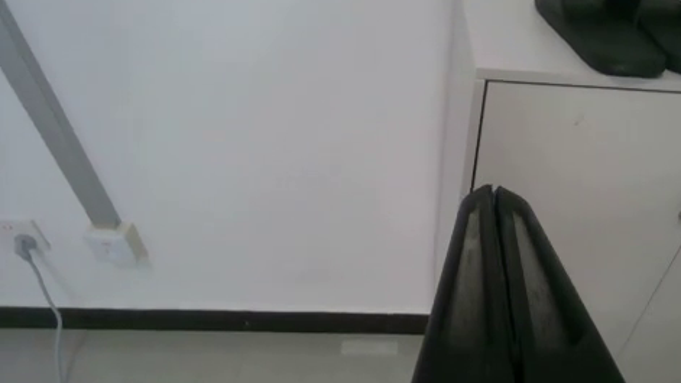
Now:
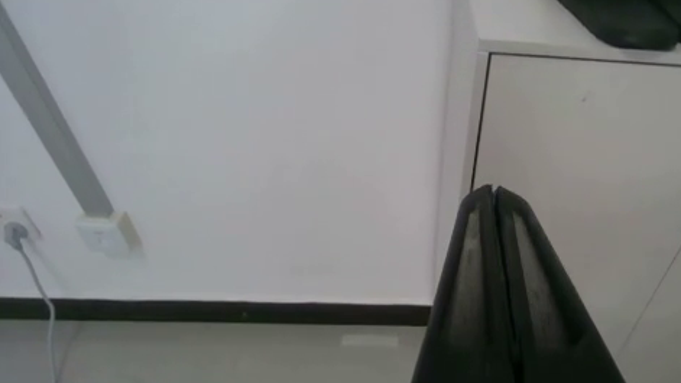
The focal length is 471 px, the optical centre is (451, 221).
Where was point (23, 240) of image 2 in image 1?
[32, 251]
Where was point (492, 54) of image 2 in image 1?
[488, 81]
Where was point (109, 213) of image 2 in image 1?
[116, 224]
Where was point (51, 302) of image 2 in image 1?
[58, 312]
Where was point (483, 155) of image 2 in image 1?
[481, 168]
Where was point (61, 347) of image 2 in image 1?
[67, 355]
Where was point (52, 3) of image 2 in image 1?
[66, 25]
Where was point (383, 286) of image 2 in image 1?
[384, 296]
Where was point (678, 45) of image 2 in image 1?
[666, 72]
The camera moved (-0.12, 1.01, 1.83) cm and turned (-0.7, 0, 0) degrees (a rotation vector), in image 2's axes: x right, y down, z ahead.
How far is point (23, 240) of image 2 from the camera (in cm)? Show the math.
Same point in image 1: (32, 251)
Lens distortion: small
Without the rotation = (32, 251) rotated by (0.7, 0, 0) degrees = (32, 245)
Shift in x = 32 - 23 = 9 px, too small to triangulate
Depth: about 79.2 cm
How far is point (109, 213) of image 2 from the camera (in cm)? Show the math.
Same point in image 1: (116, 224)
Lens distortion: small
Without the rotation = (116, 224) rotated by (0.7, 0, 0) degrees = (116, 218)
Shift in x = 116 - 109 = 7 px, too small to triangulate
Depth: about 75.7 cm
